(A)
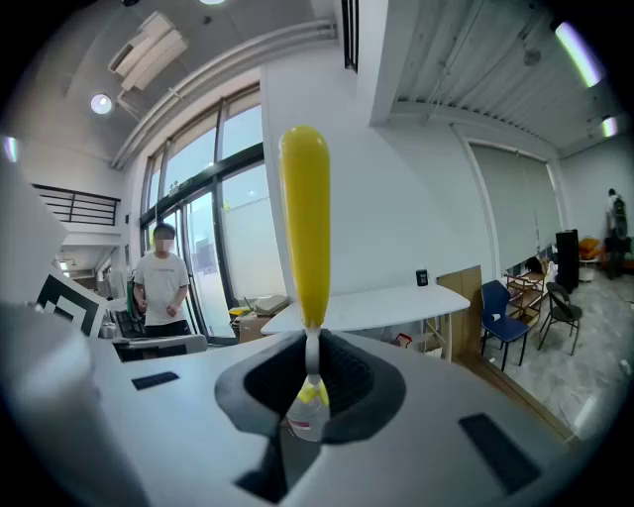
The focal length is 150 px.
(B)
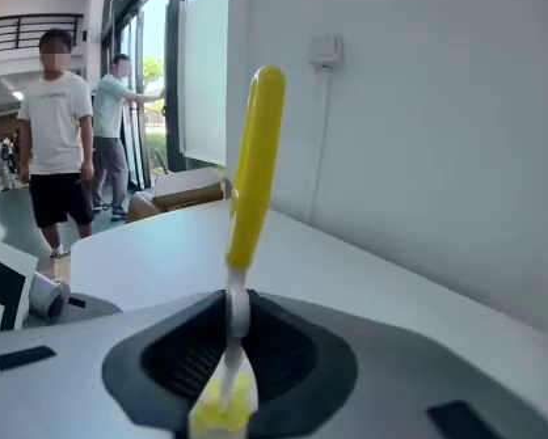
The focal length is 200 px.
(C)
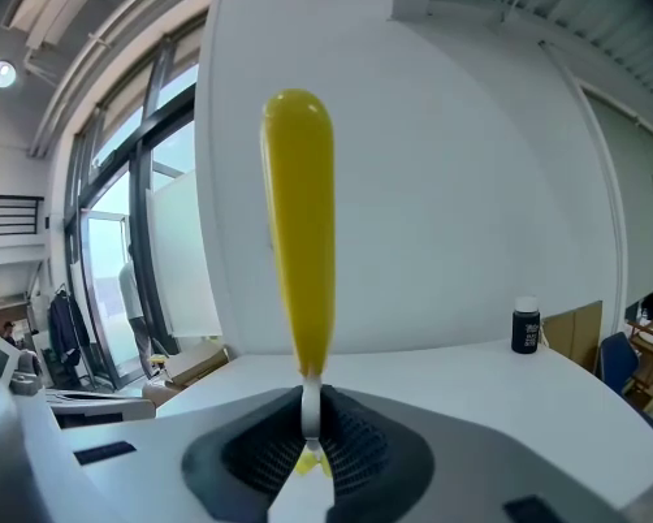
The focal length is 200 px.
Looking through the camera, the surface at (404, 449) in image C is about 45mm away.
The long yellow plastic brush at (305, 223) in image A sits 81mm from the camera.
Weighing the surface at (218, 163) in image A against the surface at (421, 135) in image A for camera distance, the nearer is the surface at (421, 135) in image A.
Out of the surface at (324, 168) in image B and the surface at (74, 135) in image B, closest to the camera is the surface at (324, 168) in image B.
